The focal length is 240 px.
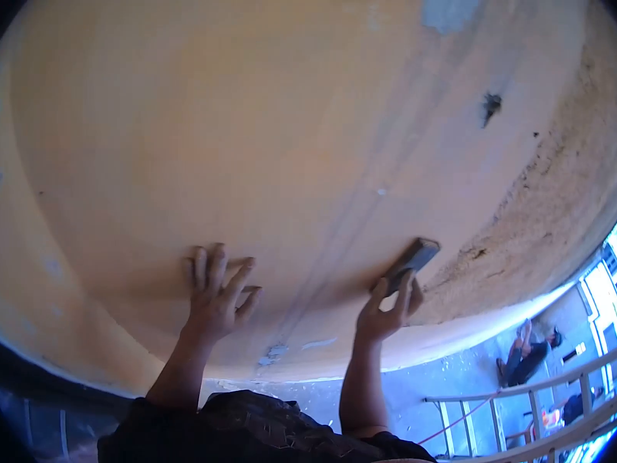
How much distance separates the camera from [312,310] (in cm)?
42.3

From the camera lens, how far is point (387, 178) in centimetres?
21.8

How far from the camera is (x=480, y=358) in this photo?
1827mm

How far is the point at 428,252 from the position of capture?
0.978 ft

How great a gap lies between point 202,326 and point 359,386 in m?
0.296

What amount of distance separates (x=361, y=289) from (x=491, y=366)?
284.7cm

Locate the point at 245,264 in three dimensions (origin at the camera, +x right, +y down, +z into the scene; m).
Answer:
(-0.077, 0.040, 0.283)

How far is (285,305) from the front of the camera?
1.304ft

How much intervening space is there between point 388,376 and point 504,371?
6.165 ft

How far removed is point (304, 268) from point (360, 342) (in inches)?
6.72

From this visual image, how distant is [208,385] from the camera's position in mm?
1170

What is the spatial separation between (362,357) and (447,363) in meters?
2.146

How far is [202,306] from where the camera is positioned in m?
0.291

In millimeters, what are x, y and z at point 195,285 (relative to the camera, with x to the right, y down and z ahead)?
(-153, 73, 290)

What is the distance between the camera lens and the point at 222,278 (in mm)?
284

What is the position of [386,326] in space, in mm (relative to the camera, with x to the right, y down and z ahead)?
(120, 147, 330)

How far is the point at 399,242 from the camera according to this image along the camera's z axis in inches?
11.70
